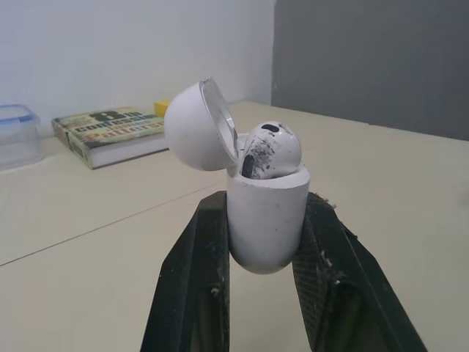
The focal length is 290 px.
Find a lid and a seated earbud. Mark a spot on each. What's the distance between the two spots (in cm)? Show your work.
Lid: pixel (201, 135), depth ≈ 6.3 cm
Seated earbud: pixel (272, 147), depth ≈ 6.6 cm
Offset in the image plane ≈ 1.6 cm
Depth offset = 6.6 − 6.3 = 0.3 cm
Straight-line distance = √(offset in the image plane² + depth offset²) = √(1.6² + 0.3²) = 1.6 cm
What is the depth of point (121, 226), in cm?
27.8
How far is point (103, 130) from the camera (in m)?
0.477
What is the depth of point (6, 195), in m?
0.342
